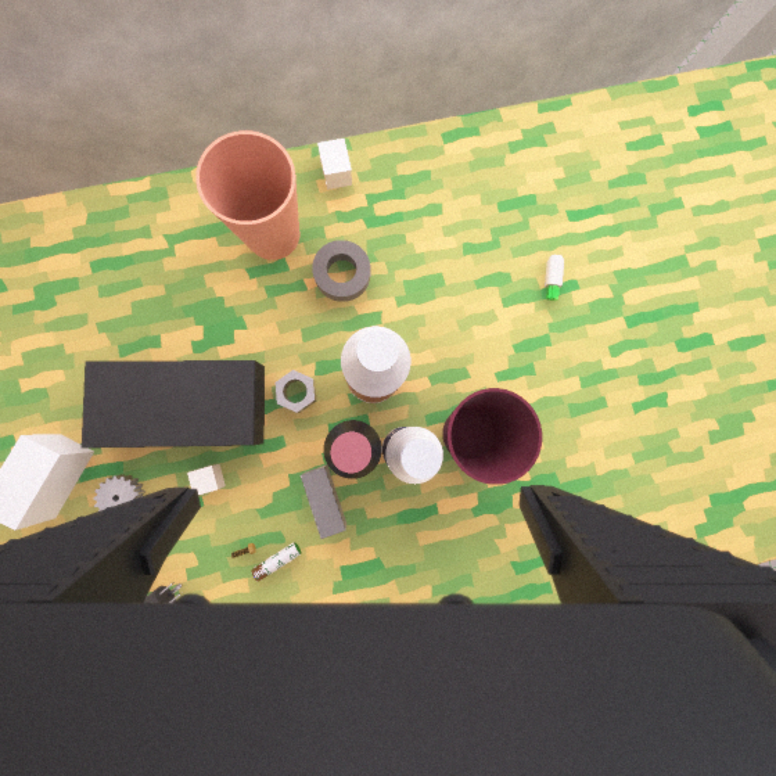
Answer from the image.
Compute the distance from the fingertips to the bottle at (377,360). Answer in m. Answer: around 0.216 m
How should I move, left or right, to get my gripper in line with the bottle at (413,453)? Answer: right
Is the battery right of the gripper or left of it? Answer: left
